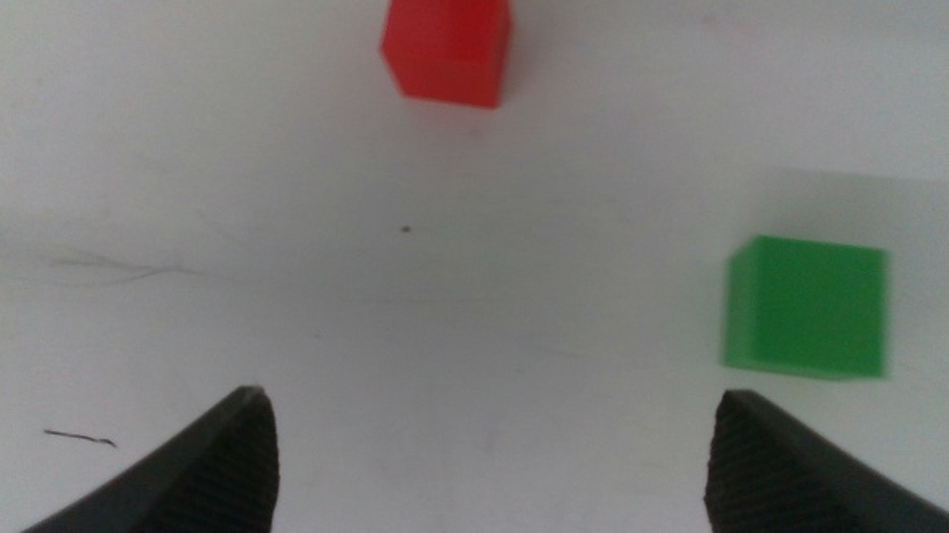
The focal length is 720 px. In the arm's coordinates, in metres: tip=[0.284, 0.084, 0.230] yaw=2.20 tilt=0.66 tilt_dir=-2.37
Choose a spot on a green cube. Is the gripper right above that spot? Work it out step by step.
Green cube: at (806, 299)
Going straight down, the gripper lands at: (518, 466)
Error right in the image ≈ 0.110 m
Error up in the image ≈ 0.060 m
Image right, in the arm's axes = (cos(yaw), sin(yaw)) = (cos(2.20), sin(2.20)) = (-0.589, 0.808)
Image up, in the arm's axes = (-sin(yaw), cos(yaw)) = (-0.808, -0.589)
Move = error right * image right + error up * image up = 0.110 * (-0.589, 0.808) + 0.060 * (-0.808, -0.589) = (-0.113, 0.054) m
New position = tip + move = (0.284, 0.084) + (-0.113, 0.054) = (0.171, 0.138) m
Length of the move = sqrt((-0.113)^2 + 0.054^2) = 0.125 m
Lined up (within 0.02 m)? 0.125 >= 0.02, so no
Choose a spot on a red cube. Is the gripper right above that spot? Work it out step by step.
Red cube: at (448, 18)
Going straight down, the gripper lands at: (518, 466)
Error right in the image ≈ -0.024 m
Error up in the image ≈ 0.187 m
Image right, in the arm's axes = (cos(yaw), sin(yaw)) = (cos(2.20), sin(2.20)) = (-0.589, 0.808)
Image up, in the arm's axes = (-sin(yaw), cos(yaw)) = (-0.808, -0.589)
Move = error right * image right + error up * image up = -0.024 * (-0.589, 0.808) + 0.187 * (-0.808, -0.589) = (-0.137, -0.130) m
New position = tip + move = (0.284, 0.084) + (-0.137, -0.130) = (0.147, -0.046) m
Length of the move = sqrt((-0.137)^2 + (-0.130)^2) = 0.189 m
Lined up (within 0.02 m)? 0.189 >= 0.02, so no
